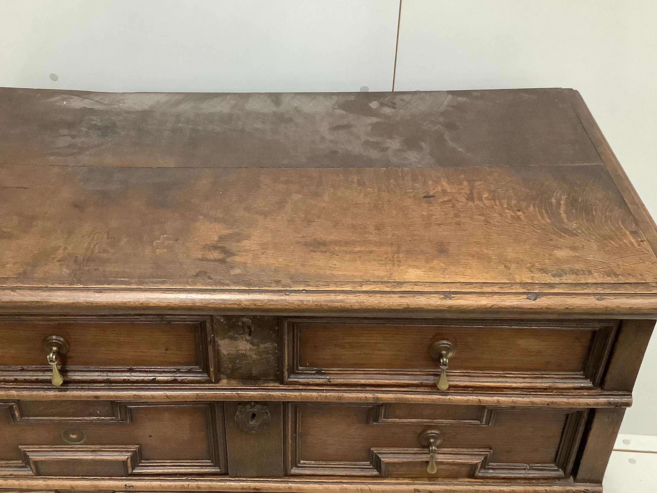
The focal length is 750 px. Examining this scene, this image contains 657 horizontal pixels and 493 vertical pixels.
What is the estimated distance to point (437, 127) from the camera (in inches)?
61.0

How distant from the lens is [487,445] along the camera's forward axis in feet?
4.73

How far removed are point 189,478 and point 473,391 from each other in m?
0.57

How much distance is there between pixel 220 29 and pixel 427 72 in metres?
0.49

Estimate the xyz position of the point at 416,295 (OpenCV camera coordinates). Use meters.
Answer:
(0.14, 0.08, 1.18)

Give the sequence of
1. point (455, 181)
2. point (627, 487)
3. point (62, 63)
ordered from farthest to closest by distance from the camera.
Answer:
point (627, 487) > point (62, 63) > point (455, 181)

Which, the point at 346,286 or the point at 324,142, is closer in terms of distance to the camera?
the point at 346,286

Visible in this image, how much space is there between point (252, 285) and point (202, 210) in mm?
218

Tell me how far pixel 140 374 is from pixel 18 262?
0.94 ft

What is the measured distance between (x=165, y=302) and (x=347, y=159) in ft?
1.62

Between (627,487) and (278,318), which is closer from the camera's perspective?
(278,318)

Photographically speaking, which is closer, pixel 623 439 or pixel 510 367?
pixel 510 367

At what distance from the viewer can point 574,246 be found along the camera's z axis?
4.19 feet

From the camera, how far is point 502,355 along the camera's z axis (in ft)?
4.29

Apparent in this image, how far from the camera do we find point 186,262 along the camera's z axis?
1217 mm

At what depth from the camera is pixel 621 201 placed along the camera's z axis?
138cm

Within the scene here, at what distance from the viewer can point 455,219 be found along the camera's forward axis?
1327mm

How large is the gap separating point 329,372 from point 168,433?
13.5 inches

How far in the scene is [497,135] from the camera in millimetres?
1529

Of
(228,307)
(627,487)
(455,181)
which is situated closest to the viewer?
(228,307)

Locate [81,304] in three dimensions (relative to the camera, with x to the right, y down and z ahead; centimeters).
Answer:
(-39, 9, 115)

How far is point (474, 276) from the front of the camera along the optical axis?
122 centimetres

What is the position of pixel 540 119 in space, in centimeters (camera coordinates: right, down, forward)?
(44, -26, 158)
